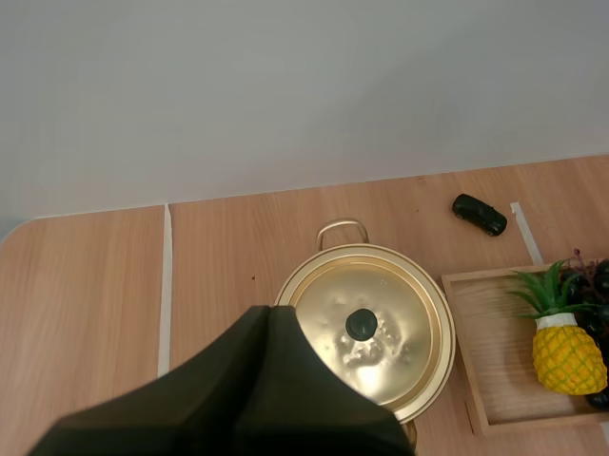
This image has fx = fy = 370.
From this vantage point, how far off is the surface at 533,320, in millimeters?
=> It's about 408 mm away.
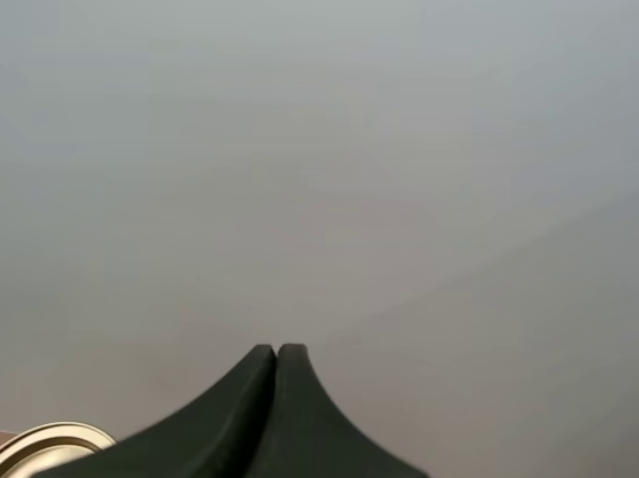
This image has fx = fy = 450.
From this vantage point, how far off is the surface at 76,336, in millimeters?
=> It's about 553 mm away.
